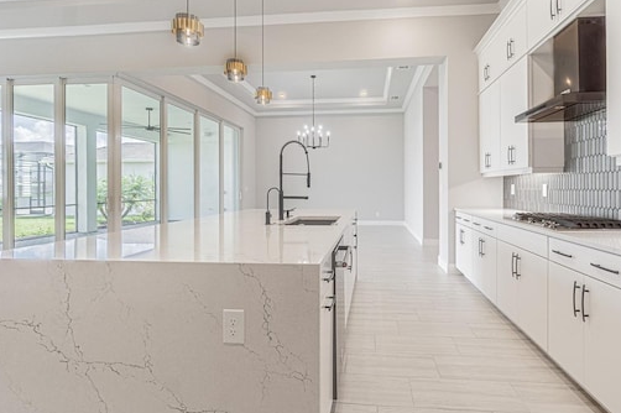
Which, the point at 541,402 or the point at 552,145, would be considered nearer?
the point at 541,402

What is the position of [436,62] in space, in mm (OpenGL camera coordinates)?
(1614, 1849, -4435)

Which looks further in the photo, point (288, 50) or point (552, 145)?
point (288, 50)

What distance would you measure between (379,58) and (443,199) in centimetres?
197

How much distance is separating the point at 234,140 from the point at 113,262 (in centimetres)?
803

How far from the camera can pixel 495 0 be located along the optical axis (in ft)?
13.1

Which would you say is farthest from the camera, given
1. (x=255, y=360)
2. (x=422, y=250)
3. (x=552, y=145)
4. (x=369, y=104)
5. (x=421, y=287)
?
(x=369, y=104)

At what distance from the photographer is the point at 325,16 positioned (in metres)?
4.44

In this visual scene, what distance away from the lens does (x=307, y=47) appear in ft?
14.8

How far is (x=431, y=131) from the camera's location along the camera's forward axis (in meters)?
6.58

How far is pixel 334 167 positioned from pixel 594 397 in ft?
28.5

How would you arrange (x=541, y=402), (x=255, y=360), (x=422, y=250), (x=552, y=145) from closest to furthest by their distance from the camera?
1. (x=255, y=360)
2. (x=541, y=402)
3. (x=552, y=145)
4. (x=422, y=250)

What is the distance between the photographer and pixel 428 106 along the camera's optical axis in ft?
21.6

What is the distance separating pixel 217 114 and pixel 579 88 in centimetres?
705

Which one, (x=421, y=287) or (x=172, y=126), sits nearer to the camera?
(x=421, y=287)

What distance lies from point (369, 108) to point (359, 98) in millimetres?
553

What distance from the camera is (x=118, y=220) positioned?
558cm

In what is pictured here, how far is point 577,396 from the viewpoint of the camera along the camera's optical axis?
1.88 m

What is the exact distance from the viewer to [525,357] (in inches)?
91.1

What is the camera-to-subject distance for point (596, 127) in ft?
8.07

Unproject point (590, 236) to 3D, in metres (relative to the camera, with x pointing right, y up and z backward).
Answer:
(1.48, -0.16, -1.79)

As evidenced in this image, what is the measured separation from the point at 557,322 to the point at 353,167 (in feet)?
26.9

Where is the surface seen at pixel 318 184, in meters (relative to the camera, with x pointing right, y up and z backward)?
(0.26, 0.62, -10.17)
